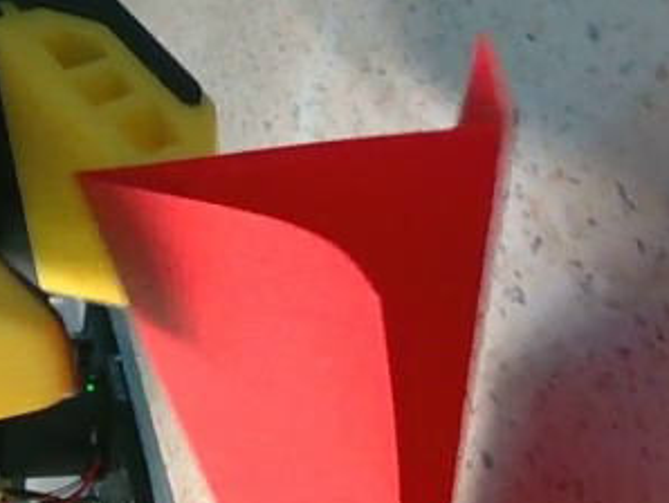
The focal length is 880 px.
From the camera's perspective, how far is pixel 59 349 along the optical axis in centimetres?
12.3

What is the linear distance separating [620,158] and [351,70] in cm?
12.3

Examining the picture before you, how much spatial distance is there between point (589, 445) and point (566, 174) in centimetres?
5.2

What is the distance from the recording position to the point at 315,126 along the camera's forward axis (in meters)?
0.29

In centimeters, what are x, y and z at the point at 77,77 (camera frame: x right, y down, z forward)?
(-4.4, -3.0, 15.6)

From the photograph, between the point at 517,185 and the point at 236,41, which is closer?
the point at 517,185

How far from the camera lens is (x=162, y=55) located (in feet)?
0.54

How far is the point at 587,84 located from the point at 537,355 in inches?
2.12

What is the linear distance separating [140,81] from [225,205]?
5.5cm

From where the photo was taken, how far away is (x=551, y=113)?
175 millimetres

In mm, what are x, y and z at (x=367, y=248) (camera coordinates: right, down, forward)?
(4, 0, 103)

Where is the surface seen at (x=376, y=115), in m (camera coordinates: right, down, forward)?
(0.012, -0.038, 0.248)

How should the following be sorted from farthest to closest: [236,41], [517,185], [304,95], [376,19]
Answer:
[236,41], [304,95], [376,19], [517,185]

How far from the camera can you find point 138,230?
0.13 m

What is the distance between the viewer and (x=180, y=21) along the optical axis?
46.2 cm

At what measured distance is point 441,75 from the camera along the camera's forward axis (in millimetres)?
217

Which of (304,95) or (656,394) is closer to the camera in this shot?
(656,394)

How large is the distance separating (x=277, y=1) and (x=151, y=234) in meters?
0.22

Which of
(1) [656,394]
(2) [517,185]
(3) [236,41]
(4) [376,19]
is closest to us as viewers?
(1) [656,394]

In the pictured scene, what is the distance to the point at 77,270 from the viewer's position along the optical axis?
6.74 inches

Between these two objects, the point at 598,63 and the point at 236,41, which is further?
the point at 236,41

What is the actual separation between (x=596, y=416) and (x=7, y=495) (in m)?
0.42

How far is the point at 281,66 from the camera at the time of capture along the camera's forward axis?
0.32 meters
